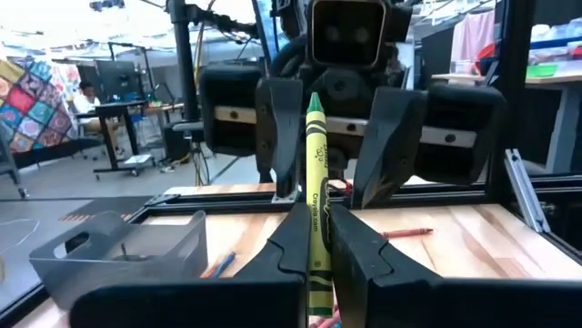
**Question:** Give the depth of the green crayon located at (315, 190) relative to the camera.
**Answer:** ~11 centimeters

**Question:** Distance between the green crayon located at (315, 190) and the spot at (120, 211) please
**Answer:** ~319 centimeters

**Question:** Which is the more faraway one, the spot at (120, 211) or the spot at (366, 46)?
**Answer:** The spot at (120, 211)

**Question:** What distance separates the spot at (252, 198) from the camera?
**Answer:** ~67 centimeters

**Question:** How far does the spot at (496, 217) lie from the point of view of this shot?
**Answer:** ~51 centimeters

